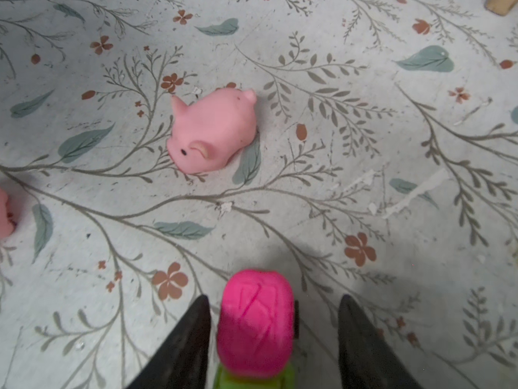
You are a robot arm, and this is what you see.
In the end effector's frame, what displacement reaches the pink toy at pixel (213, 130)? Use centimetres.
=> left 2.6, up 4.7, forward 4.8
